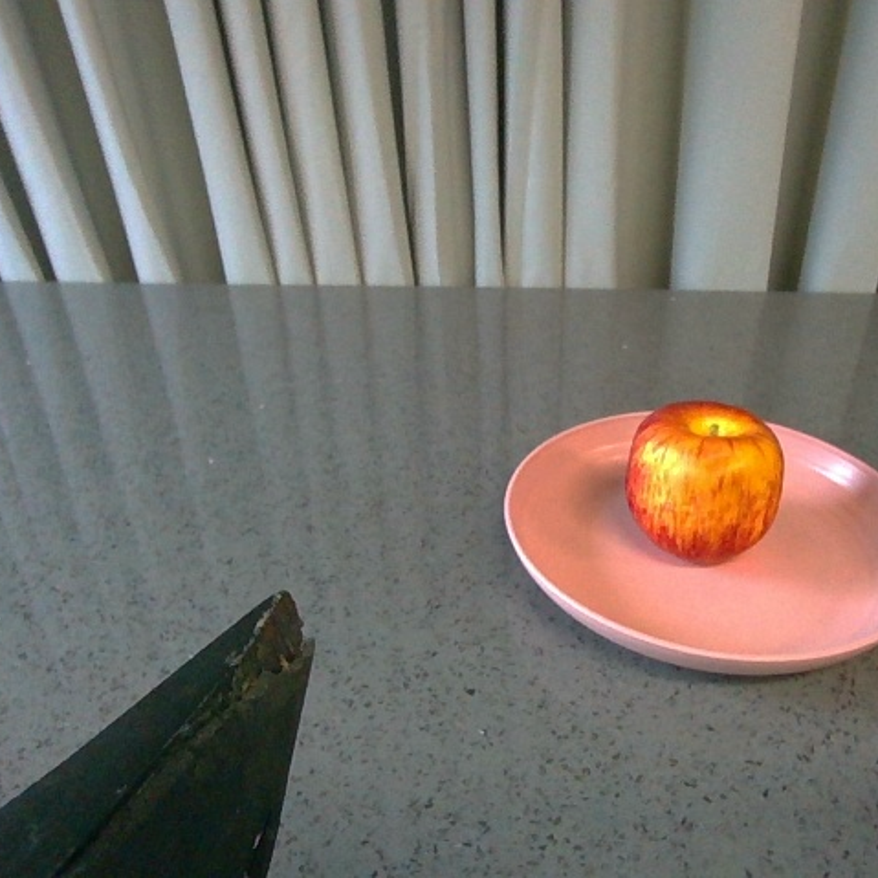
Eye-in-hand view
Query: With the wrist camera held in place, toward which side should the apple be moved to centre it horizontally in the image?
Result: Left.
Query: Is the apple too wide for the fingers, given they open to 5.3 centimeters? Return a boolean.
Result: True
Query: Relative to the shallow pink plate at (836, 576), where is the apple at (706, 464) along the camera's left/right, up/down and forward/back axes? Answer in centimetres. Round it.
Result: Left 7 centimeters, up 5 centimeters, back 2 centimeters.
